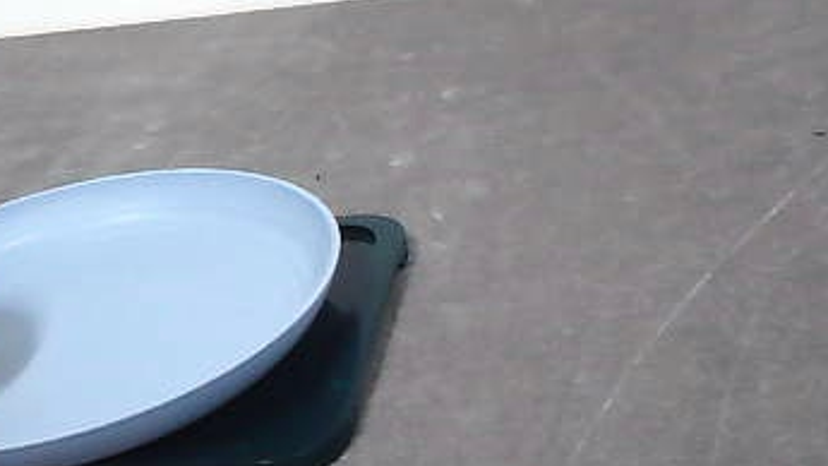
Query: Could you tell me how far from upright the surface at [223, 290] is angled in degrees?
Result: 85 deg
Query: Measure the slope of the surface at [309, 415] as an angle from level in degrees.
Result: 3 deg
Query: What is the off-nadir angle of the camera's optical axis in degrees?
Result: 62 deg
